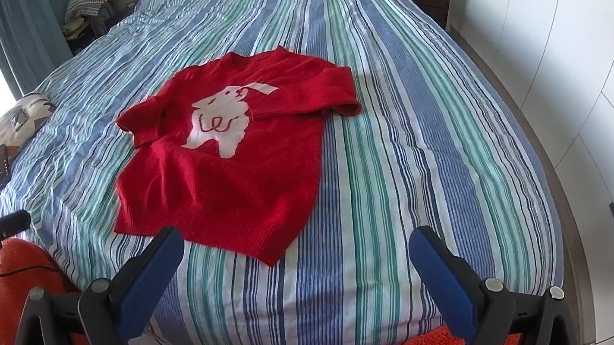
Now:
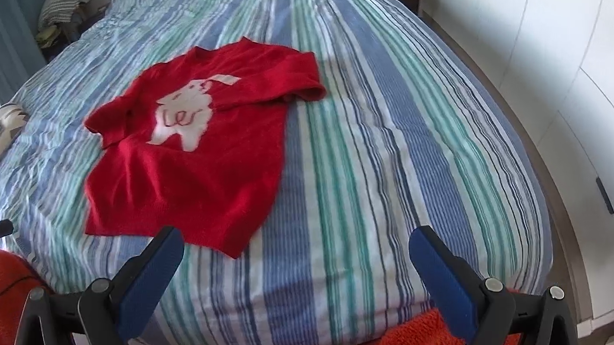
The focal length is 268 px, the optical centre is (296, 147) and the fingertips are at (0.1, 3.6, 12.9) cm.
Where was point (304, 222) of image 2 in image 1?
[339, 235]
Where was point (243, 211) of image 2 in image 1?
[281, 221]
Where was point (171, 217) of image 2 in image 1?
[207, 222]
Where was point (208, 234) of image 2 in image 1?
[245, 241]
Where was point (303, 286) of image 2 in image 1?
[334, 296]
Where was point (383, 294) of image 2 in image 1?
[408, 306]
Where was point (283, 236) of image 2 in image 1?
[318, 247]
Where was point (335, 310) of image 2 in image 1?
[362, 319]
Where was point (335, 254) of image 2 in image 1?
[367, 266]
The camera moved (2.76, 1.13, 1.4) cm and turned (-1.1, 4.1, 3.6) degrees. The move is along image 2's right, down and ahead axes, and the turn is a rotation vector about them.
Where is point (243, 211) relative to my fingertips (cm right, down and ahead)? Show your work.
Match in image 1: (281, 221)
Lens distortion: too large to triangulate
Depth ≈ 32.6 cm
Right of the camera ≈ -6.6 cm
Down from the camera ≈ 8.1 cm
Offset = (right, down, depth) − fingertips = (-6.6, 8.1, 32.6) − (0.1, 3.6, 12.9) = (-6.7, 4.5, 19.7) cm
If I closed now, would that point be between the fingertips? no
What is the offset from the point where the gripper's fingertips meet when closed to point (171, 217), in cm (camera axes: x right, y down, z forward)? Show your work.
Match in image 1: (207, 222)
Lens distortion: too large to triangulate
Depth ≈ 32.7 cm
Right of the camera ≈ -17.0 cm
Down from the camera ≈ 9.5 cm
Offset = (right, down, depth) − fingertips = (-17.0, 9.5, 32.7) − (0.1, 3.6, 12.9) = (-17.1, 5.9, 19.8) cm
If I closed now, would that point be between the fingertips? no
